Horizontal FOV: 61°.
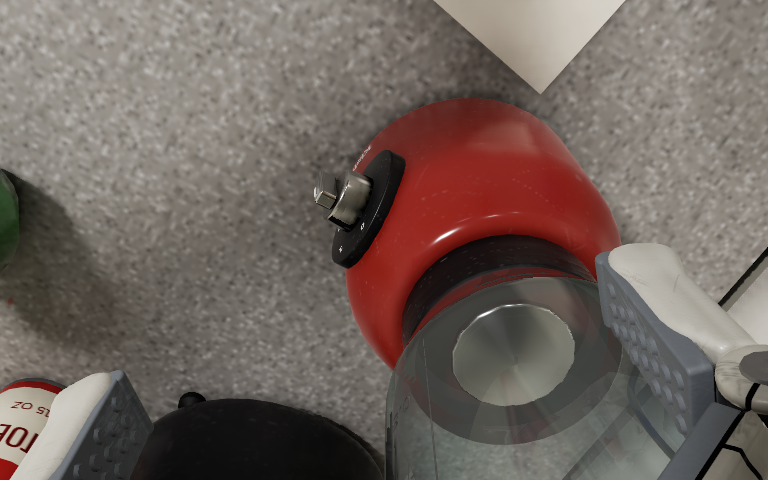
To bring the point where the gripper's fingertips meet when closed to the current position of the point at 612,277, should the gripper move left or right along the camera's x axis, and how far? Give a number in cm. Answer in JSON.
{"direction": "right", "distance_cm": 4.4}

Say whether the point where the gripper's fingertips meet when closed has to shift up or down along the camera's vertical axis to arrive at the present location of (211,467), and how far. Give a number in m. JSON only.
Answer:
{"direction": "down", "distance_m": 0.135}

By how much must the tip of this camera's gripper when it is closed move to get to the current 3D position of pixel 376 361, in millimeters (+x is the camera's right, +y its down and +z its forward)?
(-2, 78, 394)

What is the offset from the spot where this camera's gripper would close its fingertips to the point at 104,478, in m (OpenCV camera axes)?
(-0.044, 0.021, -0.016)

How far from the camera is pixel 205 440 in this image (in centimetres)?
46.7

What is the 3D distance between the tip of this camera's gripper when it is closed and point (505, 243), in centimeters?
18.6

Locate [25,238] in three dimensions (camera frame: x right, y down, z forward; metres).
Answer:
(-0.255, -0.001, 0.464)

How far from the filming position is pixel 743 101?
0.44 metres

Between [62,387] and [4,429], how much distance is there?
59mm

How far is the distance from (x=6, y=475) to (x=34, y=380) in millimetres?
95

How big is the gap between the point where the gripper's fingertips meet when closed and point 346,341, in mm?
390

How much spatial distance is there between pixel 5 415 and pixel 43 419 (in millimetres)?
25

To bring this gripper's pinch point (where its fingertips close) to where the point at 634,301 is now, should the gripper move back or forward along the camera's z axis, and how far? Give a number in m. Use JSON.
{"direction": "back", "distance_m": 0.023}

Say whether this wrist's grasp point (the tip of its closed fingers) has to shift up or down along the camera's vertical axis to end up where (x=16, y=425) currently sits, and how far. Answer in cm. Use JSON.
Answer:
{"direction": "down", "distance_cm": 11.3}

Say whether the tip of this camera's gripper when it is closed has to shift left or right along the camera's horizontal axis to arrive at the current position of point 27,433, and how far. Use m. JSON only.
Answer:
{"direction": "left", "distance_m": 0.251}

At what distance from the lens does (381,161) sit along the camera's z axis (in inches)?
14.58

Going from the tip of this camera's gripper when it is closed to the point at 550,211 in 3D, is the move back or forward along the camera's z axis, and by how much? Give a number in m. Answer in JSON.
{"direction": "forward", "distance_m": 0.188}

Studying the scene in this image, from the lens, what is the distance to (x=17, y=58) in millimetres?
411

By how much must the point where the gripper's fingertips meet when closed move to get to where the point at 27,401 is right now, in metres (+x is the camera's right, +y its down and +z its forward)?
(-0.264, 0.102, 0.363)

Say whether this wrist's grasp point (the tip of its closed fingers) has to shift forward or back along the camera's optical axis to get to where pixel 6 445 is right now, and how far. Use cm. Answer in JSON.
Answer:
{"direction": "forward", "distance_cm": 32.3}
